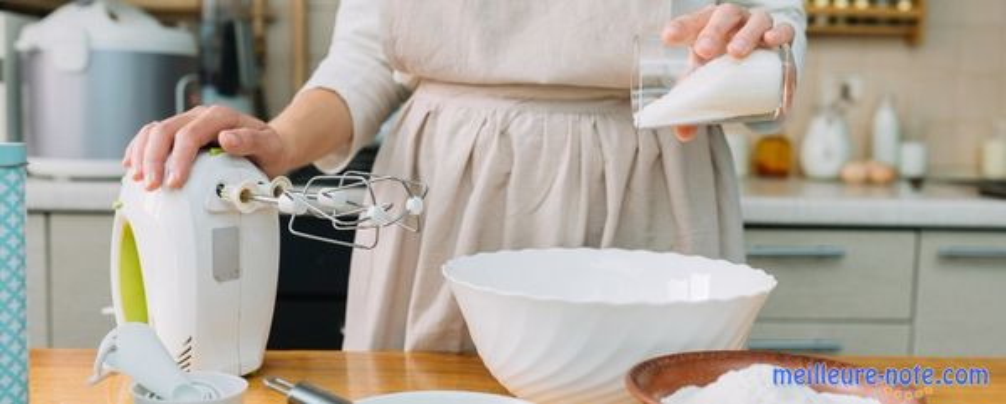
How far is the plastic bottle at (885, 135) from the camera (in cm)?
226.8
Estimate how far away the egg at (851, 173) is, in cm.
215.4
